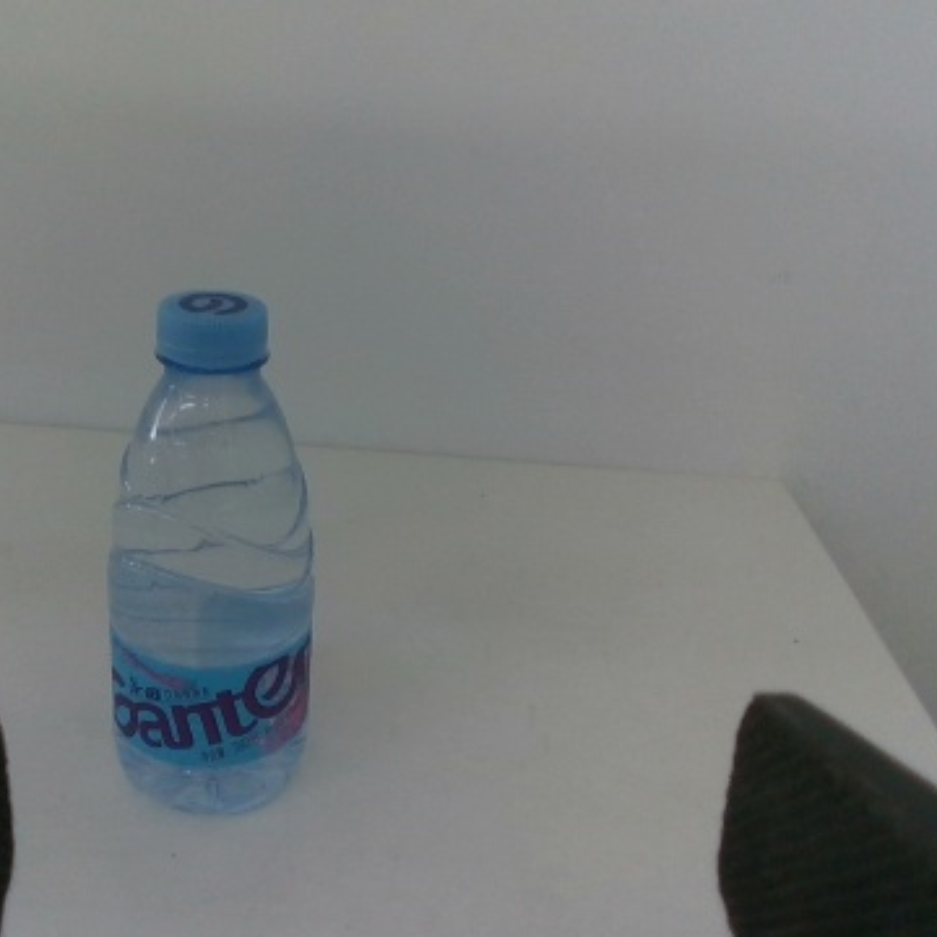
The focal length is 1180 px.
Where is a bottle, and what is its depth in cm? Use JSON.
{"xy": [212, 534], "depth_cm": 33.5}
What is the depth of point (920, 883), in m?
0.08
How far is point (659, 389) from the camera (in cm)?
62.3
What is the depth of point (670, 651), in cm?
48.5
